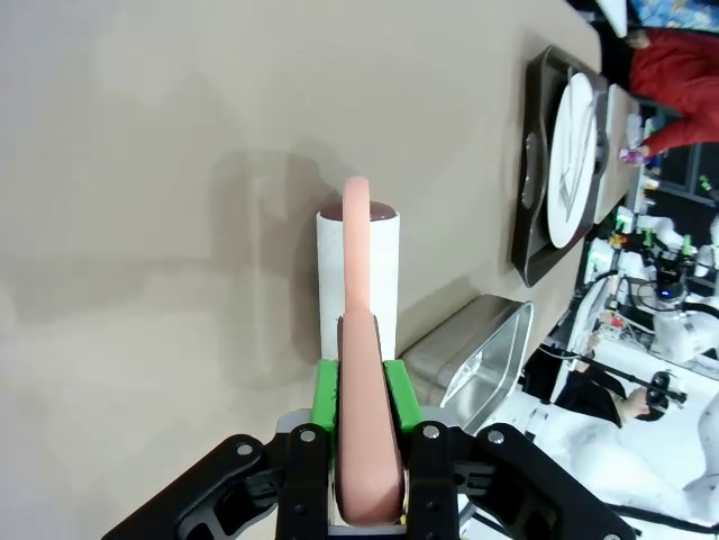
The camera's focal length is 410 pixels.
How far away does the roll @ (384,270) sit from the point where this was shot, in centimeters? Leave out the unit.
20.2
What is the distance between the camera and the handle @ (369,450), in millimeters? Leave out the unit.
104
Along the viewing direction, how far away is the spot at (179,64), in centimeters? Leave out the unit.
14.0
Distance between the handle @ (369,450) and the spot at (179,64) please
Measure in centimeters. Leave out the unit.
15.8
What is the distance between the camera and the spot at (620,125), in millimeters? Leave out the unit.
1431
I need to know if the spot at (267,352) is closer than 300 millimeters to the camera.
yes
